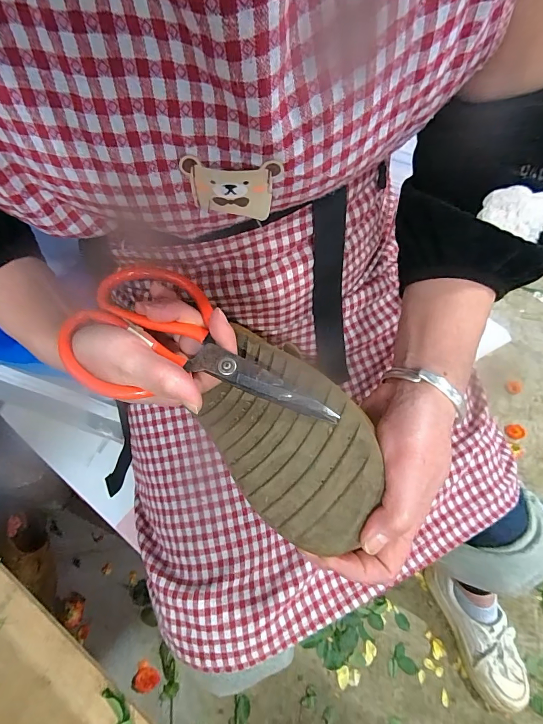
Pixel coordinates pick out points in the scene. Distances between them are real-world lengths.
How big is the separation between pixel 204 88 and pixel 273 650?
0.393 metres

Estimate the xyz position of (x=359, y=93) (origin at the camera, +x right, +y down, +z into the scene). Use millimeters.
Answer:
(36, -113, 157)

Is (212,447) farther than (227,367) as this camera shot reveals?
Yes

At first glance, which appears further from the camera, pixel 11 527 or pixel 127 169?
pixel 11 527

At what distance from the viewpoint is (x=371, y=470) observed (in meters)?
0.220

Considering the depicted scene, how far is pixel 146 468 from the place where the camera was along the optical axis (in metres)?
0.355

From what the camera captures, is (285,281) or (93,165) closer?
(93,165)

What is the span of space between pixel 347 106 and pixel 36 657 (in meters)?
0.608

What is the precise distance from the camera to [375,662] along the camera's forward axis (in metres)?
0.716

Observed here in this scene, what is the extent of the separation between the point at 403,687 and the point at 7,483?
80.1 cm

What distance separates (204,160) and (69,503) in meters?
0.824

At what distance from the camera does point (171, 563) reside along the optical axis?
33.7 cm

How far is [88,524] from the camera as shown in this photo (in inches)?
29.67

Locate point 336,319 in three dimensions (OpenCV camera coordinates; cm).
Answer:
(6.2, -4.3, 37.4)

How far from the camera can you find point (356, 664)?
710 mm

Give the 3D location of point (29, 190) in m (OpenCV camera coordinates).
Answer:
(-0.131, -0.092, 0.184)

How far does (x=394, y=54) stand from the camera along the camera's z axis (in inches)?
6.07

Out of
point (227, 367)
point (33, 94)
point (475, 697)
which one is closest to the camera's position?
point (33, 94)

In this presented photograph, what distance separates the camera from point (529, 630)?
2.613 ft

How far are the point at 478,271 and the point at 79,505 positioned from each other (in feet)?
2.787

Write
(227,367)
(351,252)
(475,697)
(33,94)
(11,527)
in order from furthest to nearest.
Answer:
(475,697)
(11,527)
(351,252)
(227,367)
(33,94)

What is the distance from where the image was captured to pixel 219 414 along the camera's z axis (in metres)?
0.267

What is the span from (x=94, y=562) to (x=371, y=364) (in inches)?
27.62
